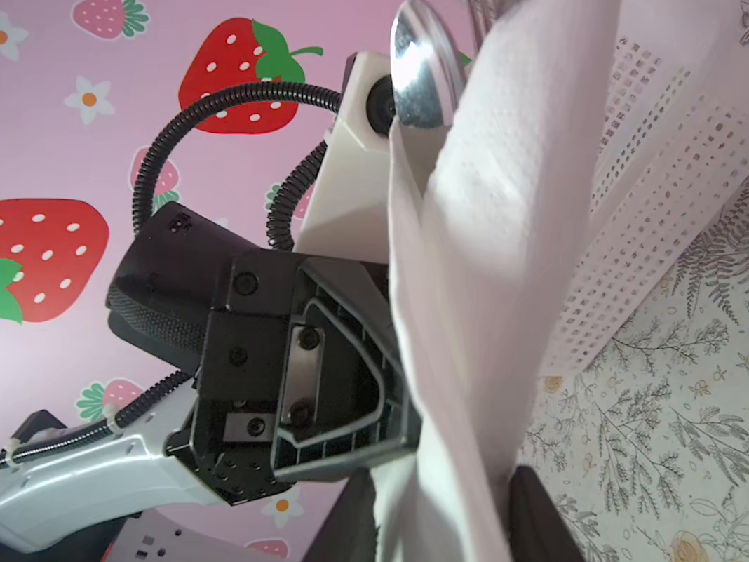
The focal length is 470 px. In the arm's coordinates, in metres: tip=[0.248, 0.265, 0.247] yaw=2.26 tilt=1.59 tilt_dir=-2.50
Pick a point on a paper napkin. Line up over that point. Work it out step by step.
Paper napkin: at (504, 224)
Going straight down, the gripper lands: right of the picture
Error right in the picture ≈ 0.048 m (measured in the arm's xy plane; from this camera angle, the point appears left of the landing spot)
Error up in the picture ≈ 0.019 m
Picture right, in the arm's axes = (cos(yaw), sin(yaw)) = (cos(2.26), sin(2.26)) = (-0.636, 0.772)
Picture up, in the arm's axes = (-sin(yaw), cos(yaw)) = (-0.772, -0.636)
Move = error right × picture right + error up × picture up = 0.048 × (-0.636, 0.772) + 0.019 × (-0.772, -0.636) = (-0.045, 0.025) m
Goal = tip + move = (0.248, 0.265) + (-0.045, 0.025) = (0.203, 0.290) m
Length of the move = √((-0.045)² + 0.025²) = 0.051 m
Lined up before the move (within 0.02 m)? 0.051 ≥ 0.02, so no
